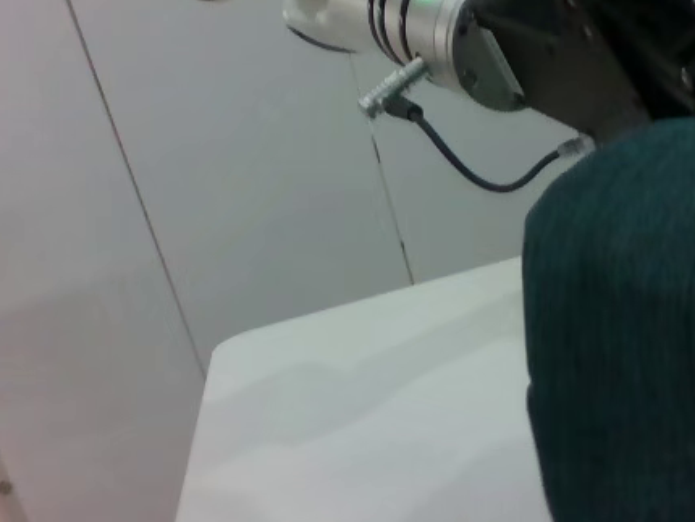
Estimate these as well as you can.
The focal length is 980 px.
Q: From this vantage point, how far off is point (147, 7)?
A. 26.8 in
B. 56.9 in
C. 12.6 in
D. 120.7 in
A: B
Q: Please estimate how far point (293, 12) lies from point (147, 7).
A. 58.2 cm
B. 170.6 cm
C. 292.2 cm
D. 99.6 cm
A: D
